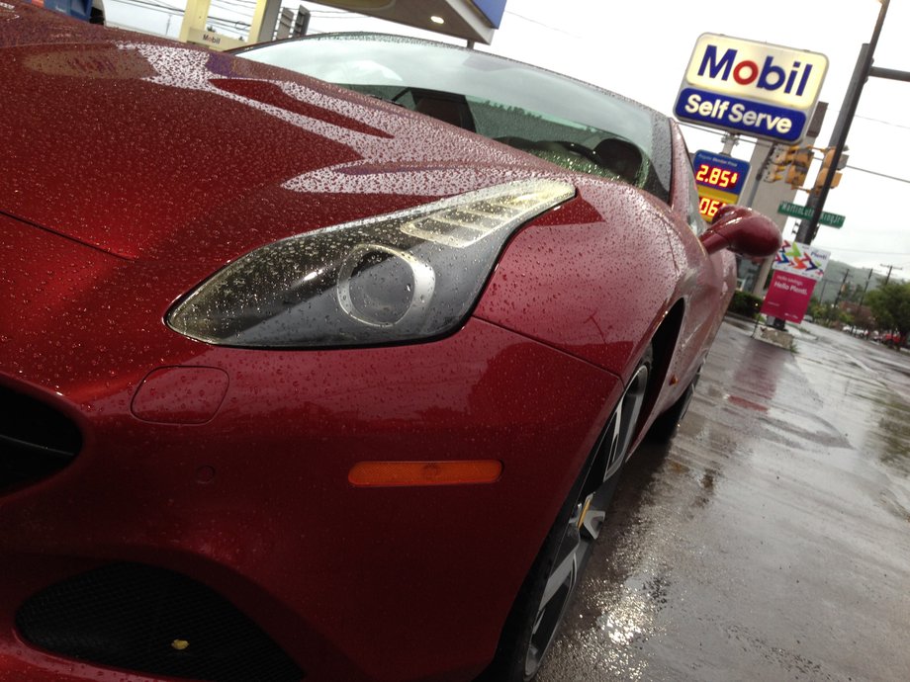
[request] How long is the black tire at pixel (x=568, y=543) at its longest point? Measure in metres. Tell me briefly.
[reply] About 0.57m, I think.
